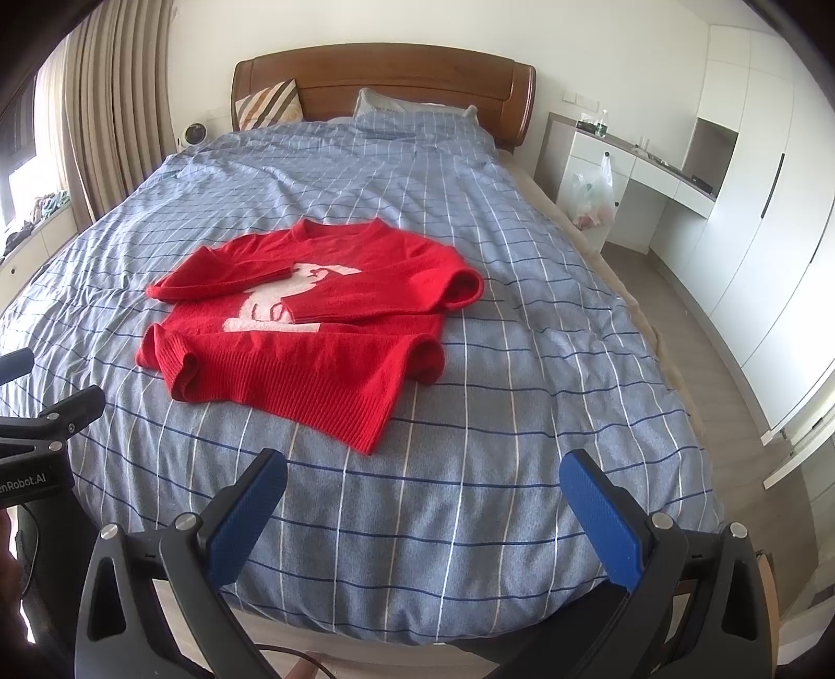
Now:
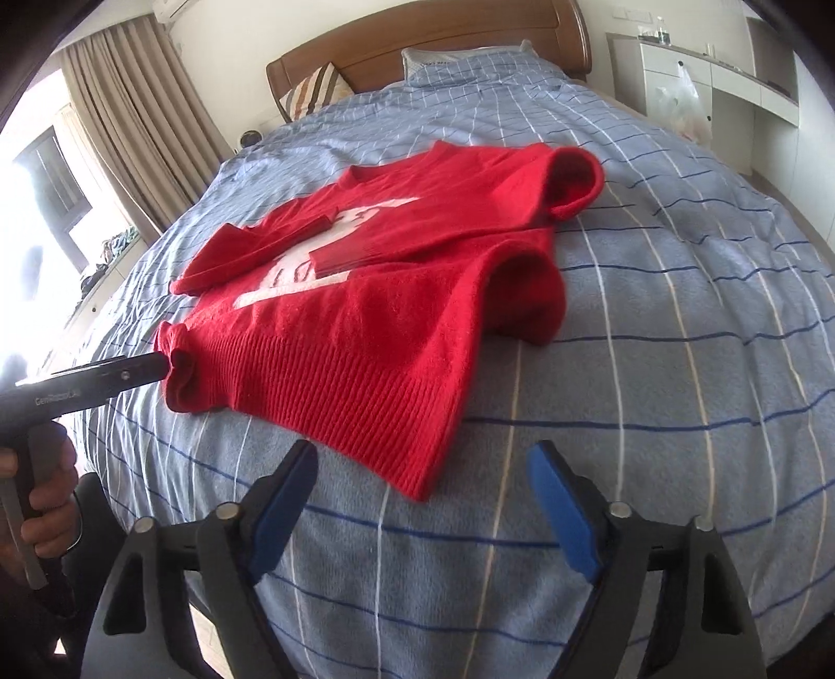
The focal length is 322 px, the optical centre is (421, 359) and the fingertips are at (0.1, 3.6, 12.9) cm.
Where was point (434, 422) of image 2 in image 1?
[377, 417]
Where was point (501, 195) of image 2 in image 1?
[416, 284]
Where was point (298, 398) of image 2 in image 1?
[292, 400]
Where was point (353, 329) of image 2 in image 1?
[329, 364]
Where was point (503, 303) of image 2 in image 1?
[413, 363]
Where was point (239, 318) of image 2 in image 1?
[241, 341]
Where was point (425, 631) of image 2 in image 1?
[368, 537]
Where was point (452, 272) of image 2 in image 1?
[387, 342]
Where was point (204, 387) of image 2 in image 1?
[210, 386]
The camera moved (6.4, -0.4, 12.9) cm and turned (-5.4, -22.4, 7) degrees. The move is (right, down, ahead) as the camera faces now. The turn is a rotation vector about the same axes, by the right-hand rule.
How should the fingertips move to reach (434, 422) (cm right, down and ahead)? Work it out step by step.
Same point in image 1: (377, 417)
Lens distortion: small
Without the rotation = (377, 417) rotated by (5.4, 22.4, -7) degrees = (510, 384)
Parallax in x = 510 - 434 = 76 px
Pixels from centre = 510 - 421 = 89 px
Depth = (focal length × move right - pixels from centre × move ahead) / parallax = (322 × 6.4 - 89 × 12.9) / 76 = (2060.8 - 1148.1) / 76 = 912.7 / 76 = 12.0 cm
Right of the camera = (x - centre x) × depth / focal length = (434 - 421) × 12.0 / 322 = 0.5 cm
Down from the camera = (y - centre y) × depth / focal length = (422 - 359) × 12.0 / 322 = 2.3 cm
From the fingertips = (right, down, depth) - fingertips = (0.5, 2.3, 12.0) - (0.1, 3.6, 12.9) = (0.4, -1.3, -0.9) cm
Between the fingers? maybe
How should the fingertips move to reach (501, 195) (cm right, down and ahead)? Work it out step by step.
Same point in image 1: (416, 284)
Lens distortion: too large to triangulate
Estimated depth ≈ 23.4 cm
Right of the camera ≈ 6.6 cm
Down from the camera ≈ -13.4 cm
From the fingertips = (right, down, depth) - fingertips = (6.6, -13.4, 23.4) - (0.1, 3.6, 12.9) = (6.5, -17.0, 10.5) cm
Between the fingers? no
